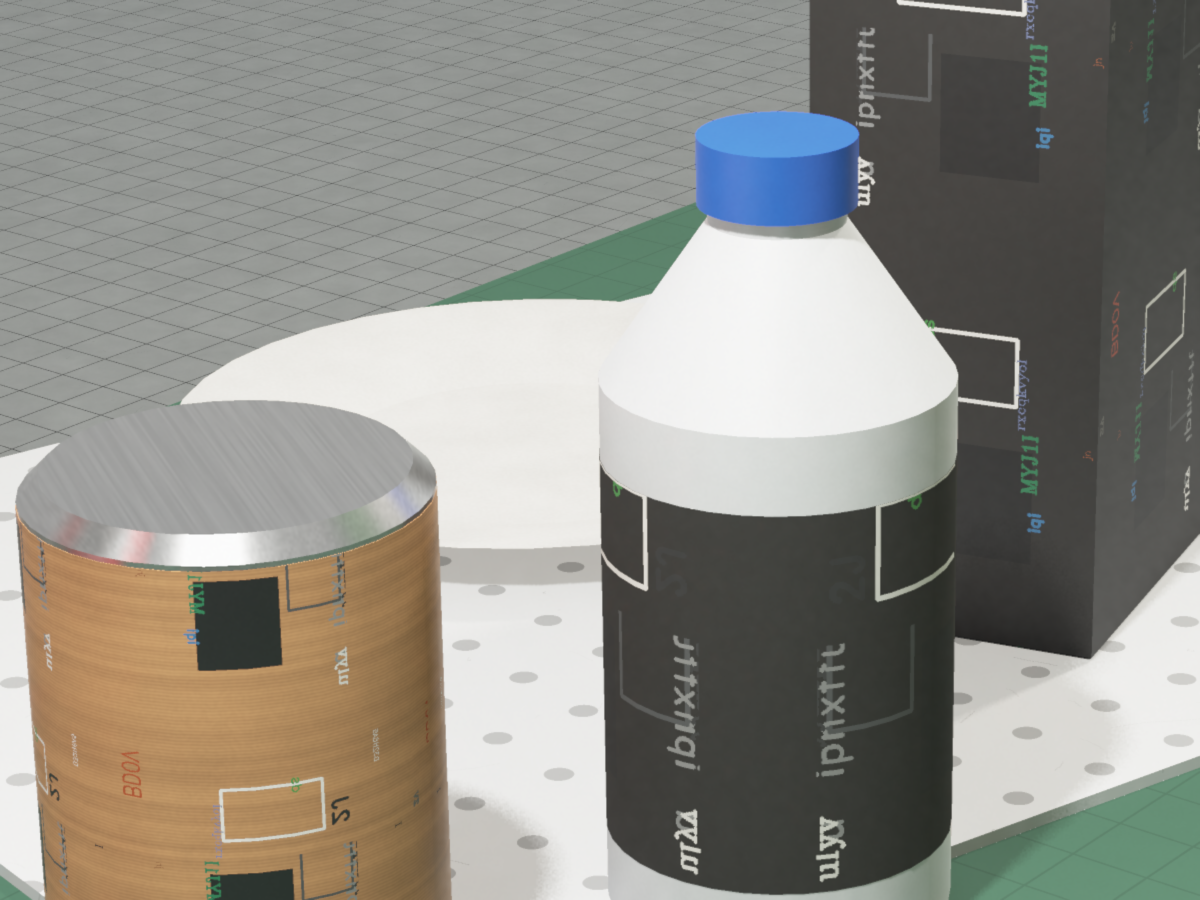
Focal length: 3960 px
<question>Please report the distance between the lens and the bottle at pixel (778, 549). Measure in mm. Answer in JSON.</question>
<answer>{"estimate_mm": 720}</answer>
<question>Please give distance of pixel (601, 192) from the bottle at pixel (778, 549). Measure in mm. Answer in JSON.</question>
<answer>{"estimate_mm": 3712}</answer>
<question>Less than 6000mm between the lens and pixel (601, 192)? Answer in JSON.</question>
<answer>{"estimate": true}</answer>
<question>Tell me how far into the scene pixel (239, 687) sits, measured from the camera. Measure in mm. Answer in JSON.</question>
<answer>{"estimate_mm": 671}</answer>
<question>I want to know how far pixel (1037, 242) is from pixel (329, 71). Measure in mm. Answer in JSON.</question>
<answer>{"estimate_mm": 4108}</answer>
